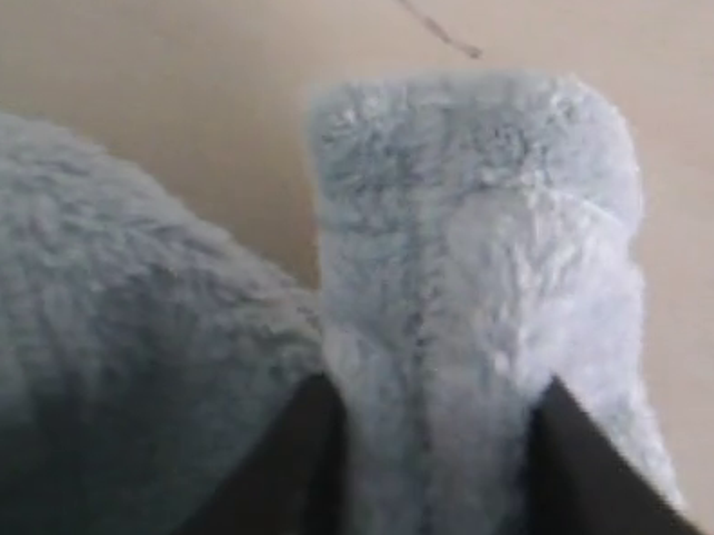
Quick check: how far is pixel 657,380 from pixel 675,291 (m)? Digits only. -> 0.018
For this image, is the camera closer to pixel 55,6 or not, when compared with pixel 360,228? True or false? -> false
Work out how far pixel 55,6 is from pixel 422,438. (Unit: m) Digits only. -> 0.097
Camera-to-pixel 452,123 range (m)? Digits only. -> 0.104
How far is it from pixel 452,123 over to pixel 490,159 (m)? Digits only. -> 0.006
